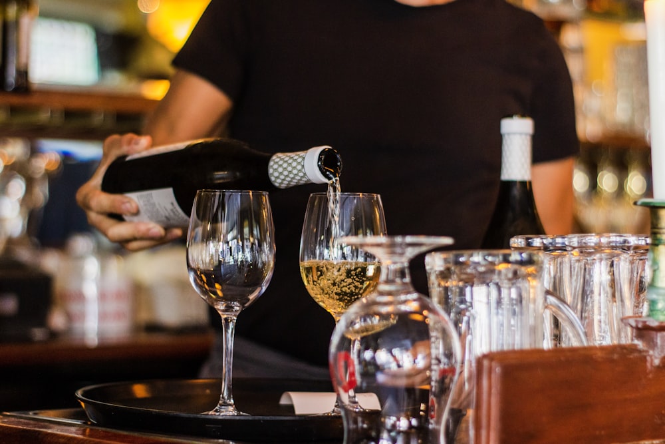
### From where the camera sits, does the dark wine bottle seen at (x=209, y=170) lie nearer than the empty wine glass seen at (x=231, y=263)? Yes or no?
No

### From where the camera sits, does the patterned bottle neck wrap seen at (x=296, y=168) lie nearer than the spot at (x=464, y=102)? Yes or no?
Yes

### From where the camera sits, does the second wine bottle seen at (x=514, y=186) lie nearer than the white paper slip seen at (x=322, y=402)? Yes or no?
No

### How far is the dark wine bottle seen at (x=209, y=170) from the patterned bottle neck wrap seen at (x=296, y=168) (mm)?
207

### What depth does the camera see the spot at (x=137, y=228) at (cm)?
152.2

